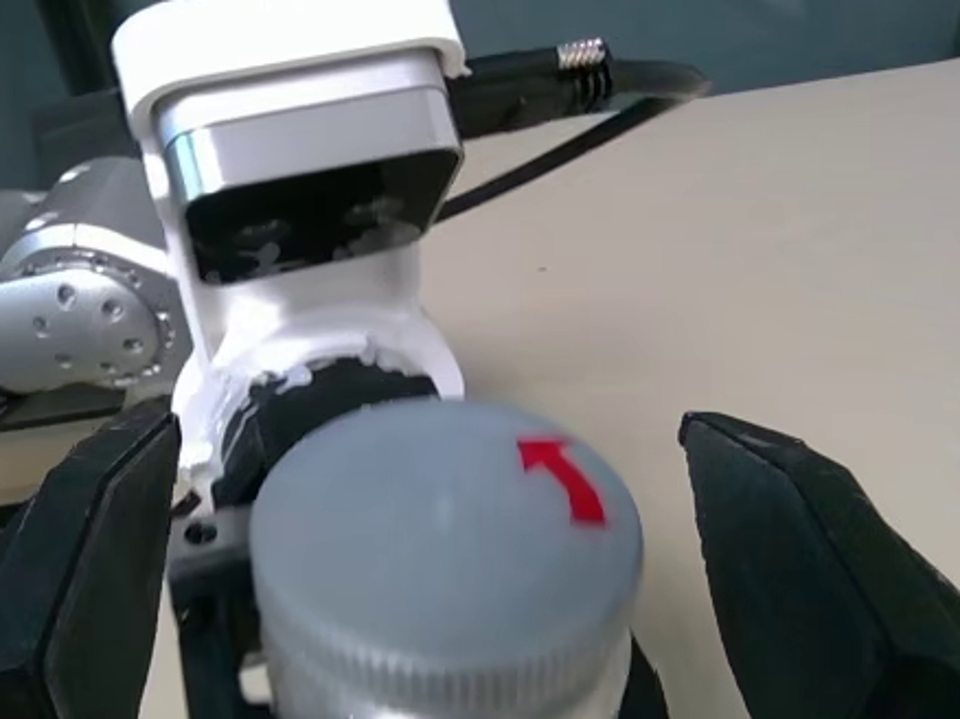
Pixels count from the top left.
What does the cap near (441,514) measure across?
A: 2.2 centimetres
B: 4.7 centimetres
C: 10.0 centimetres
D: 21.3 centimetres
B: 4.7 centimetres
